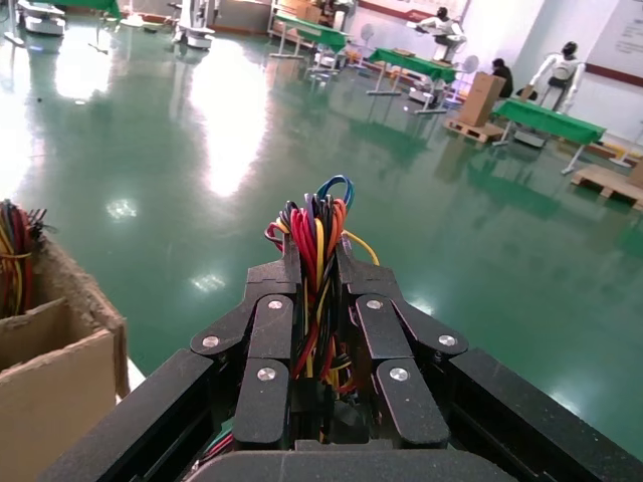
Question: Work out how far the surface at column 182, row 168 is from the camera's viewpoint. In m, please. Roughly is fine. Leave out the unit.
Answer: 3.1

Question: Does the camera see the surface at column 579, row 291 from a shorter distance than the surface at column 8, row 215?
Answer: No.

Question: In this picture, how far from the camera is the surface at column 252, row 91? In m, please. Roughly is fine. Leave out the unit.
Answer: 5.3

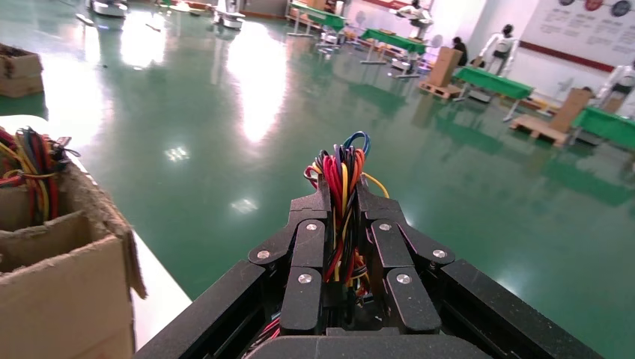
Question: Work out how far the surface at column 229, row 257 is from the camera's viewpoint. In m, please. Roughly is fine. Leave out the unit.
Answer: 1.8

Question: Does the camera see the surface at column 84, row 292 from a shorter distance than the surface at column 492, row 71?
Answer: Yes.

Question: In this picture, how far from the camera is the surface at column 592, row 301? In m, please. Roughly is fine. Leave out the unit.
Answer: 2.3

